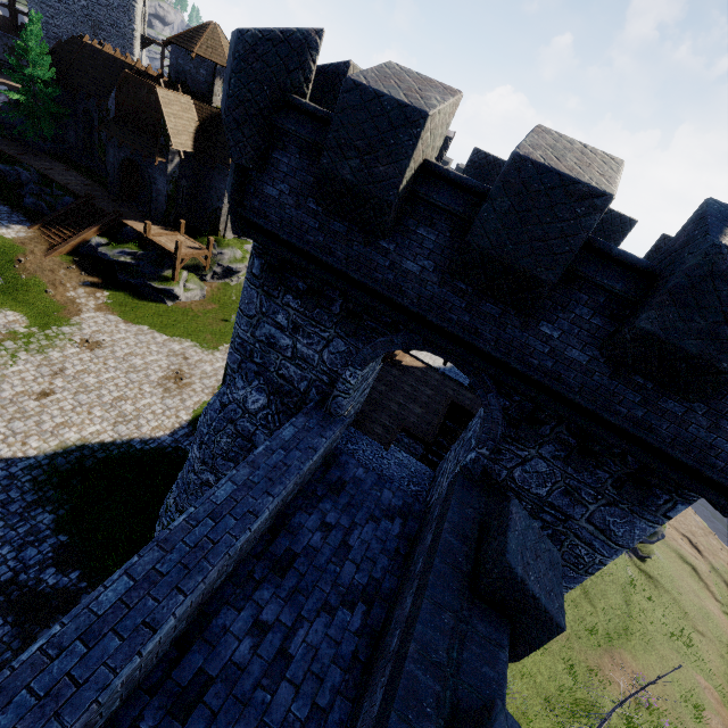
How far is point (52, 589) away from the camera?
1268 cm

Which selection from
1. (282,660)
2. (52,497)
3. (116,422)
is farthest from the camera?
(116,422)

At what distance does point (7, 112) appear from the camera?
31.3m

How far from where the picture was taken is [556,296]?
18.0 feet

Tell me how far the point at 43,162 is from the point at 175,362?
76.6 ft

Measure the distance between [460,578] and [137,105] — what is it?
34.7m

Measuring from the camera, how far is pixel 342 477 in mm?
8547

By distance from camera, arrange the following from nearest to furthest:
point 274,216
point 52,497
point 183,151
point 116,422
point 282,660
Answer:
point 282,660 < point 274,216 < point 52,497 < point 116,422 < point 183,151

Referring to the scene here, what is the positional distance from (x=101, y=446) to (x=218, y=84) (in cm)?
2768

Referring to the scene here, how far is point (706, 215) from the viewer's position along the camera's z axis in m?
4.62

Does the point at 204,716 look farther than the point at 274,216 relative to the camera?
No

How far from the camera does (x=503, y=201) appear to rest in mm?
4848

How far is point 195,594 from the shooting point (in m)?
4.75

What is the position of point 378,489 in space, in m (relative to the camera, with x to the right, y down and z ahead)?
(0.34, 2.99, 8.65)

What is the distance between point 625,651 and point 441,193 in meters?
32.4

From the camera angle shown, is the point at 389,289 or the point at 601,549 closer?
the point at 389,289

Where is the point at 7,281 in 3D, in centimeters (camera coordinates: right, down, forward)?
(-2213, -512, 2259)

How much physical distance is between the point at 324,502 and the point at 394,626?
2.71 m

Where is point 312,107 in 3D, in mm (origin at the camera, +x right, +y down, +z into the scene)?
(-839, -4157, 5898)

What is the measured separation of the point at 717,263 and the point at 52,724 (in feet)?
27.8

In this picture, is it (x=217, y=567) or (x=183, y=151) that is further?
(x=183, y=151)

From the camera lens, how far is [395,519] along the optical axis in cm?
816

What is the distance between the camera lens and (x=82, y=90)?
3055cm
